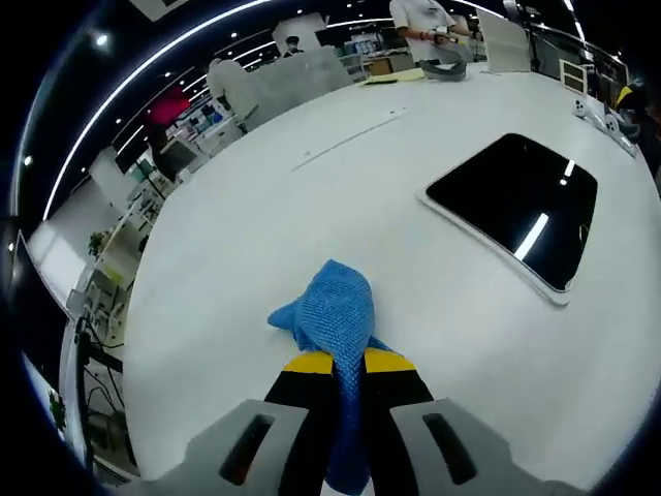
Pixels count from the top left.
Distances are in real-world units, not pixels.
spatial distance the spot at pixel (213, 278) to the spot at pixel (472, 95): 0.664 meters.
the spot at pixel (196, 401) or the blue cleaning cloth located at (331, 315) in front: The blue cleaning cloth located at (331, 315).
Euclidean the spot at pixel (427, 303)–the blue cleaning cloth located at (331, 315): 0.070 meters.
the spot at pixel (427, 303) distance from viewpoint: 0.140 meters.
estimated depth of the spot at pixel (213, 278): 0.234 meters.
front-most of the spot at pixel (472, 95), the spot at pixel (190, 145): The spot at pixel (472, 95).
